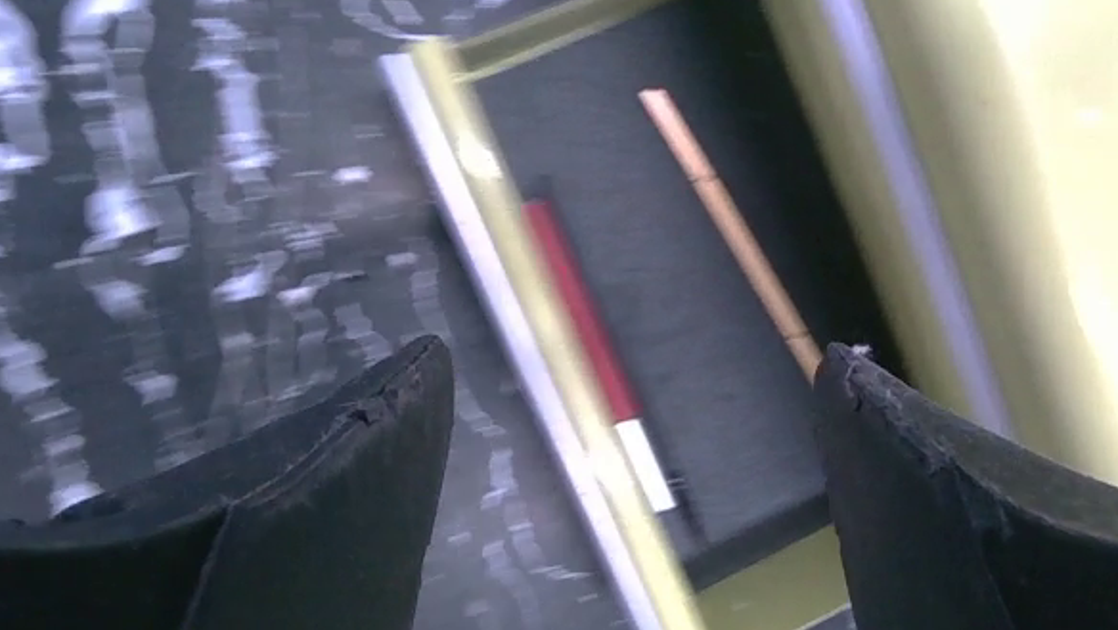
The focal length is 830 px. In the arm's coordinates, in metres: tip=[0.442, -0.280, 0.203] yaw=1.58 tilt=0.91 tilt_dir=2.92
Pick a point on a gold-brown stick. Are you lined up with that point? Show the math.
Gold-brown stick: pixel (655, 98)
Where the gripper would land, going straight down: (531, 313)
Gap right in the image ≈ 0.058 m
Gap up in the image ≈ 0.080 m
Image right, in the arm's axes = (cos(yaw), sin(yaw)) = (cos(1.58), sin(1.58)) = (-0.009, 1.000)
Image up, in the arm's axes = (-sin(yaw), cos(yaw)) = (-1.000, -0.009)
Move = gap right · image right + gap up · image up = 0.058 · (-0.009, 1.000) + 0.080 · (-1.000, -0.009) = (-0.081, 0.057) m
Target = tip + move = (0.442, -0.280) + (-0.081, 0.057) = (0.361, -0.223) m
Distance to move = √((-0.081)² + 0.057²) = 0.099 m
Lined up (within 0.02 m)? 0.099 ≥ 0.02, so no
